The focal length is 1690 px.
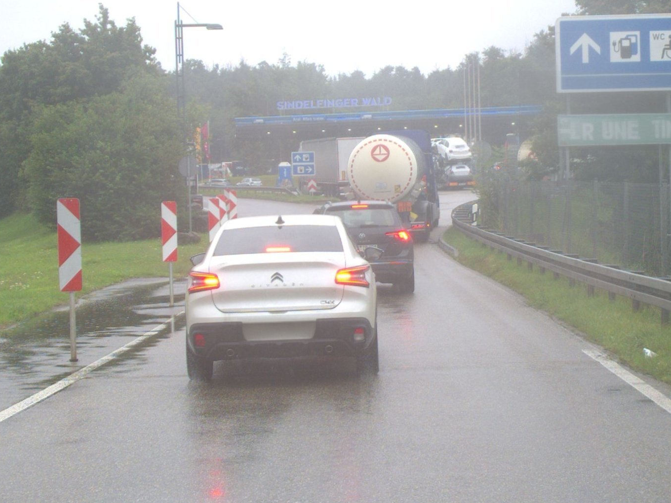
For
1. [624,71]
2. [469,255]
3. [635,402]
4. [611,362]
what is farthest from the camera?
[469,255]

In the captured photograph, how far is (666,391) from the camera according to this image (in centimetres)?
1402

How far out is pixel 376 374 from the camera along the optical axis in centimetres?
1449

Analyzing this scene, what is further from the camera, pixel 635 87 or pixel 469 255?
pixel 469 255

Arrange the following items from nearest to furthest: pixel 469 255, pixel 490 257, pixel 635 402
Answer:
pixel 635 402
pixel 490 257
pixel 469 255

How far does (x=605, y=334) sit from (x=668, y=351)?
284 cm

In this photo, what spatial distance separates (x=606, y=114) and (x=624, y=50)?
1.32 m

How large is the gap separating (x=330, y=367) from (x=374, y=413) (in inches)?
21.5

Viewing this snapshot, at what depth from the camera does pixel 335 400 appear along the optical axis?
1427 cm

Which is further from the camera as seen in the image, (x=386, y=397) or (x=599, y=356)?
(x=599, y=356)

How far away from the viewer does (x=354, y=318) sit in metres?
14.5

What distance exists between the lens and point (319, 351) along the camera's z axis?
47.4 ft

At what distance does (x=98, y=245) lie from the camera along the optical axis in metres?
18.2

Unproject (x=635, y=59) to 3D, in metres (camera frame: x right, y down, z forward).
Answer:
(5.99, -3.80, 33.70)

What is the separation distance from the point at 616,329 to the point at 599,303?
390 centimetres

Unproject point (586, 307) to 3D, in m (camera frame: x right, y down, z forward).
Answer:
(3.49, 0.78, 23.48)

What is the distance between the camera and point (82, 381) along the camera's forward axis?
632 inches

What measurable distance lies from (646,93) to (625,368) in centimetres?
1864

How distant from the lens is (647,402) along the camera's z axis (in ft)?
43.2

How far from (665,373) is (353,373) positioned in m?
3.12

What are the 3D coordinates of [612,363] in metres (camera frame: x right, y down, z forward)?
(2.68, 1.07, 16.35)

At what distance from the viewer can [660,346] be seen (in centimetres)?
1780

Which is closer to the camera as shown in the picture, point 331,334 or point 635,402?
point 635,402
